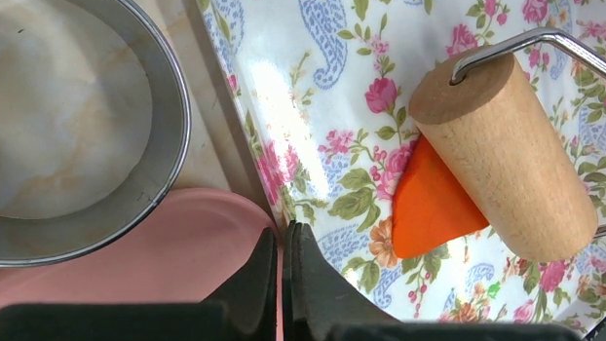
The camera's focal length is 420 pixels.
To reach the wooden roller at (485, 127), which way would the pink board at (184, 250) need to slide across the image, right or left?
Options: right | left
right
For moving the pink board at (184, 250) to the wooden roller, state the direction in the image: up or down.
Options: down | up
up
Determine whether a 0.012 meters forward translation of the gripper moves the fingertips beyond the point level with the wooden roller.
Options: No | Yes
No
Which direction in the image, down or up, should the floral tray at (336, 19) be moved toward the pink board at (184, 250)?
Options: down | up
down
